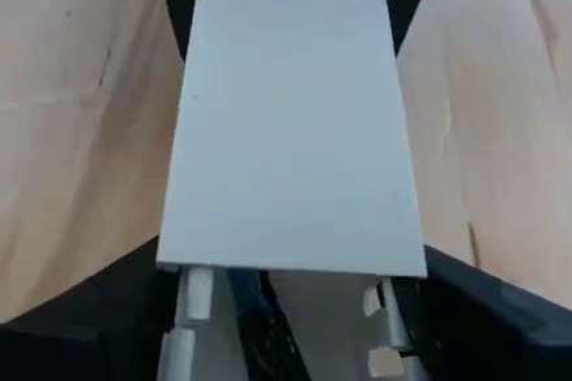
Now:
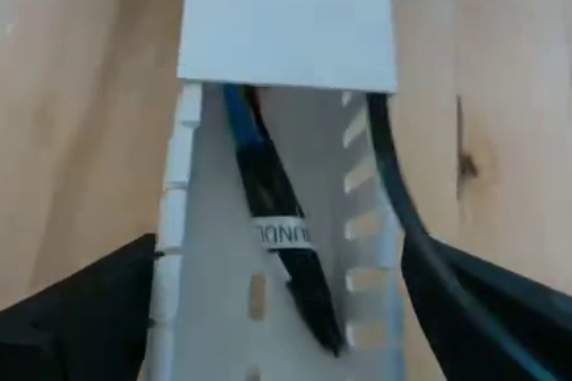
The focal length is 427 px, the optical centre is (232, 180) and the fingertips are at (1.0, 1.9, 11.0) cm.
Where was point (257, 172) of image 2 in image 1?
[261, 351]
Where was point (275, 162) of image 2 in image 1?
[286, 343]
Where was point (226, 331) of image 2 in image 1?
out of view
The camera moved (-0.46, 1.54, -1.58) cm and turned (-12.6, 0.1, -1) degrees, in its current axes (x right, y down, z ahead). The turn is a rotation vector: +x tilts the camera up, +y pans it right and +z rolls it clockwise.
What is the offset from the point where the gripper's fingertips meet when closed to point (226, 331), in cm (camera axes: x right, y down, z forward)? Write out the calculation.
Same point in image 1: out of view, so can't triangulate
Depth ≈ 11.9 cm
Right of the camera = (x - centre x) * depth / focal length = (226 - 232) * 11.9 / 427 = -0.2 cm
Down from the camera = (y - centre y) * depth / focal length = (331 - 180) * 11.9 / 427 = 4.2 cm
Offset = (right, down, depth) - fingertips = (-0.2, 4.2, 11.9) - (1.0, 1.9, 11.0) = (-1.2, 2.3, 0.9) cm
Would closing now pinch that exact spot? no
